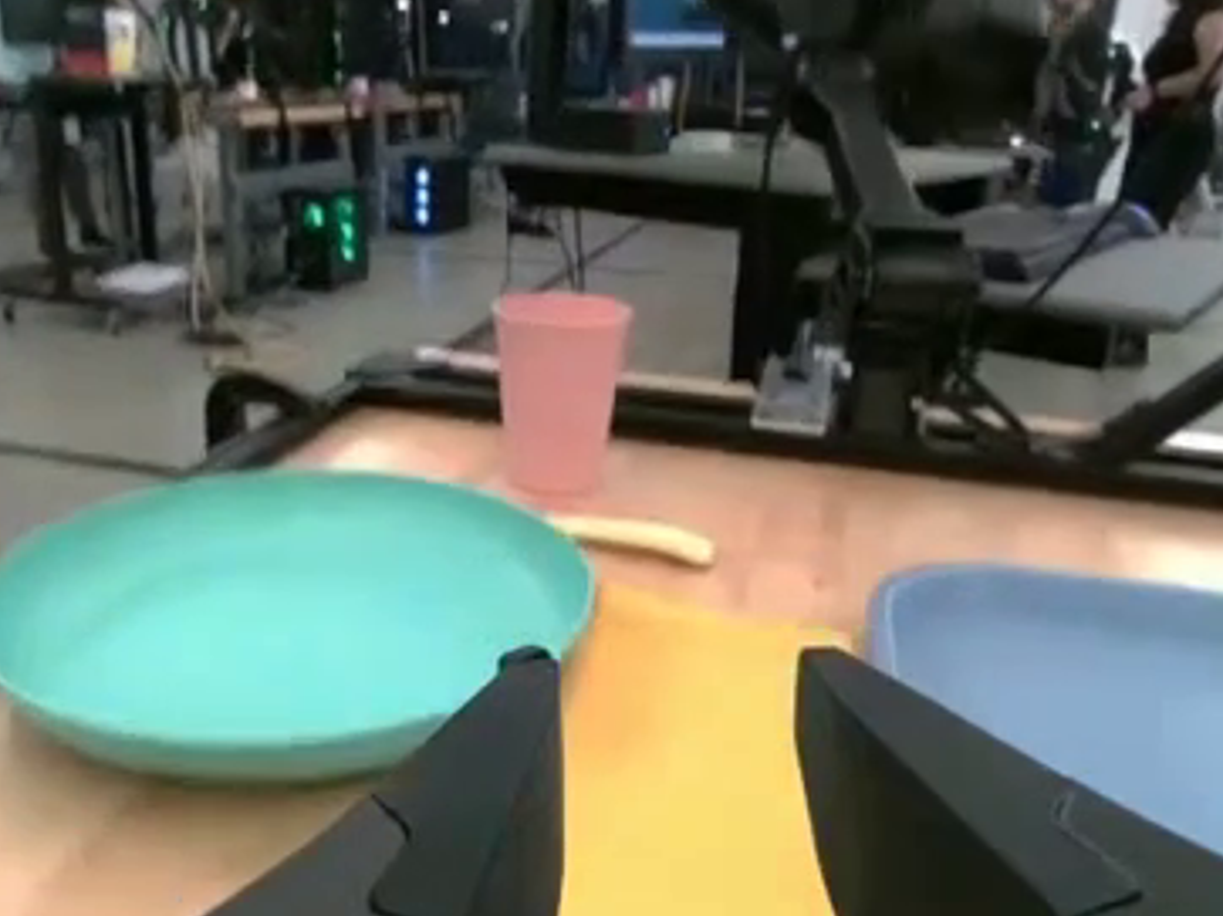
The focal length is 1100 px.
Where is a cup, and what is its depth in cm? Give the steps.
Location: (555, 329)
Opposite edges: (562, 295), (562, 495)
Size in pixels = 495 - 295 = 200 px
Physical size ≈ 11.8 cm
Distance = focal length × physical size / size in pixels = 1100 × 11.8 / 200 = 64.9 cm
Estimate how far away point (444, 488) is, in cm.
55.2
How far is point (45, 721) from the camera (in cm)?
36.9
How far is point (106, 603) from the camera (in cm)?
47.9
